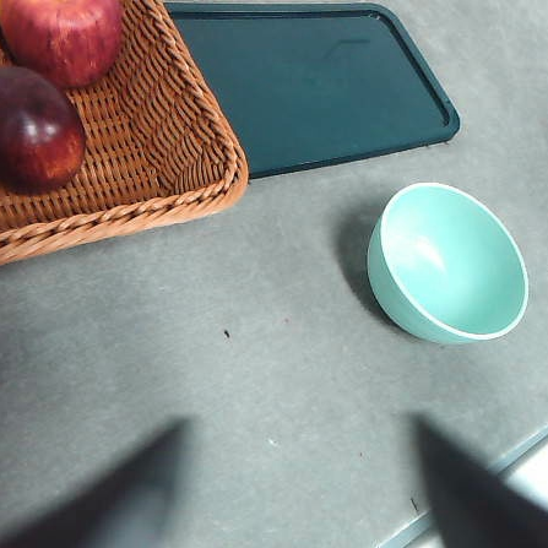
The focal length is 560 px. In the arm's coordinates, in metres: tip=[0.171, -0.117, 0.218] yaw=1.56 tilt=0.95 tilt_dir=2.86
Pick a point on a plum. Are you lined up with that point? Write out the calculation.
Plum: at (22, 125)
Where the gripper would land if lowered straight down: (164, 545)
Offset right in the image ≈ -0.104 m
Offset up in the image ≈ 0.180 m
Image right, in the arm's axes = (cos(yaw), sin(yaw)) = (cos(1.56), sin(1.56)) = (0.011, 1.000)
Image up, in the arm's axes = (-sin(yaw), cos(yaw)) = (-1.000, 0.011)
Move = offset right × image right + offset up × image up = -0.104 × (0.011, 1.000) + 0.180 × (-1.000, 0.011) = (-0.181, -0.102) m
Target = tip + move = (0.171, -0.117) + (-0.181, -0.102) = (-0.010, -0.219) m
Length of the move = √((-0.181)² + (-0.102)²) = 0.208 m
Lined up (within 0.02 m)? 0.208 ≥ 0.02, so no
